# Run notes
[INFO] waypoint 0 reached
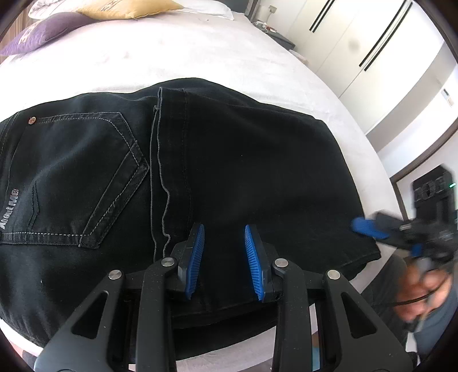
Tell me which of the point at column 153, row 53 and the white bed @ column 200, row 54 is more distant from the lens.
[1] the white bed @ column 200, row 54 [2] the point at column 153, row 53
[1] the white bed @ column 200, row 54
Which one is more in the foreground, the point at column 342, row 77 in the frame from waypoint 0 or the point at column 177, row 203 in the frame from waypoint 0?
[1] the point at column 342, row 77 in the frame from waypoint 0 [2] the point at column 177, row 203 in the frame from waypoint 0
[2] the point at column 177, row 203 in the frame from waypoint 0
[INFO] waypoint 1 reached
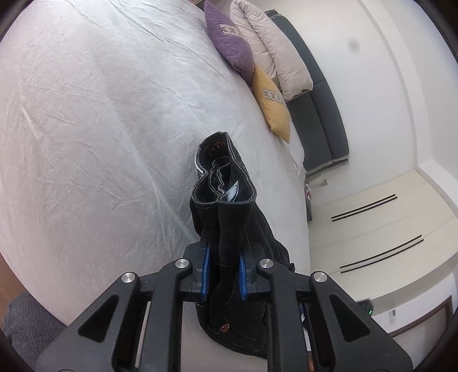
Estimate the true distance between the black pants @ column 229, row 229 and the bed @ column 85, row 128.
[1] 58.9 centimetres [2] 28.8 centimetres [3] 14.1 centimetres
[3] 14.1 centimetres
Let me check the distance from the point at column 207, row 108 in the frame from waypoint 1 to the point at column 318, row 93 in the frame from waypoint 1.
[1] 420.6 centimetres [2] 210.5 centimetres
[2] 210.5 centimetres
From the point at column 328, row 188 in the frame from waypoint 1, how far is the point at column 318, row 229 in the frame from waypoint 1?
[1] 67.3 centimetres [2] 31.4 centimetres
[1] 67.3 centimetres
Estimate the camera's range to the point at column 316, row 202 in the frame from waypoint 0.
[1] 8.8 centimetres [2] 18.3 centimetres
[2] 18.3 centimetres
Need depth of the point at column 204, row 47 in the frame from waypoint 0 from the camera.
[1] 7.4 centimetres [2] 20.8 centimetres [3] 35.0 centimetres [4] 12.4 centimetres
[3] 35.0 centimetres
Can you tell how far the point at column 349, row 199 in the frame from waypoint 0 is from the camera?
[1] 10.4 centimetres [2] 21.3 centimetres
[2] 21.3 centimetres
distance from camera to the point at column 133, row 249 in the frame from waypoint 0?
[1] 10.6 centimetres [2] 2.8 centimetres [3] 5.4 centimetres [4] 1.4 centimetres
[1] 10.6 centimetres
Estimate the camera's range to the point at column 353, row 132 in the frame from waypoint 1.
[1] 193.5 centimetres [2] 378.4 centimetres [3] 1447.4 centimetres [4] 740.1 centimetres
[1] 193.5 centimetres
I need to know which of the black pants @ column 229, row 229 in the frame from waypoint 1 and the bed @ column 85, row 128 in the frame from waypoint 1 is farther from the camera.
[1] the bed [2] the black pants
[1] the bed
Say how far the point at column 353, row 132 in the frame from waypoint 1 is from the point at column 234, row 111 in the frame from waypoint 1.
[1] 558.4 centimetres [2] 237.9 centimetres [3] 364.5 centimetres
[2] 237.9 centimetres
